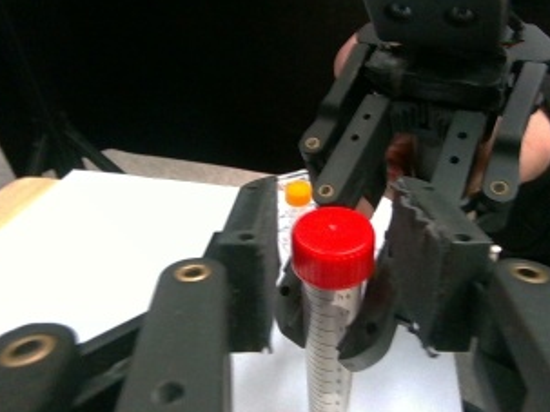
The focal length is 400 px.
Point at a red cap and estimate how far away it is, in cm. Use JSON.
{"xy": [333, 233], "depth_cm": 10.1}
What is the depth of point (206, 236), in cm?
44.9
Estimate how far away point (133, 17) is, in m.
1.077
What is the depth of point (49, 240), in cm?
44.2
